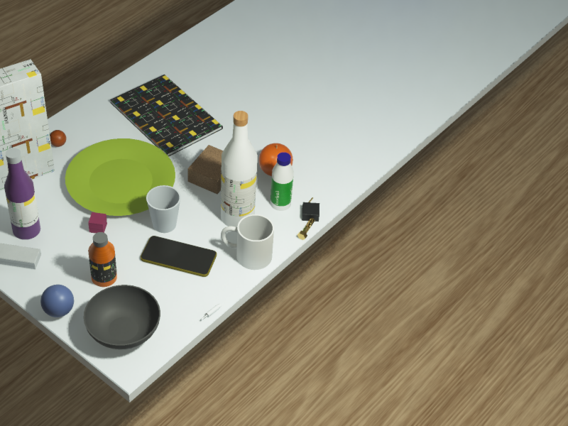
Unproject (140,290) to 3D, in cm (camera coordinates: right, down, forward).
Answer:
(-29.1, 15.8, 221.9)

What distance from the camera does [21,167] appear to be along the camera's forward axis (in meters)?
2.232

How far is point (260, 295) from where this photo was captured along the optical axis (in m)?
3.057

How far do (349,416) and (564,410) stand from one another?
0.564 meters

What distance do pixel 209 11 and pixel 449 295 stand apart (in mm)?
1478

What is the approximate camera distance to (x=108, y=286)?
2283mm

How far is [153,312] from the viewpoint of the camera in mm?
2210

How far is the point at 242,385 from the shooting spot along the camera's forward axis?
284.7 centimetres

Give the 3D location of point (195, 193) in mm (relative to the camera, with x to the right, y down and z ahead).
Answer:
(-201, -44, 2480)

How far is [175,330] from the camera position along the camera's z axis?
2.214m

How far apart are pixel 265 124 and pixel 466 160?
3.394ft

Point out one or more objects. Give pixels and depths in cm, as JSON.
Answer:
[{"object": "bolt", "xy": [305, 229], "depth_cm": 240.1}, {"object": "plate", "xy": [118, 175], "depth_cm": 250.0}]

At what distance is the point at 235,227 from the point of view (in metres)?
2.306

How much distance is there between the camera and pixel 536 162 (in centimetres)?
348.7

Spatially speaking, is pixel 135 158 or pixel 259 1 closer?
pixel 135 158

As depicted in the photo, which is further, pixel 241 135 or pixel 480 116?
pixel 480 116

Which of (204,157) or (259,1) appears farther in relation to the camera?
(259,1)

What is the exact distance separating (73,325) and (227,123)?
68.6 cm
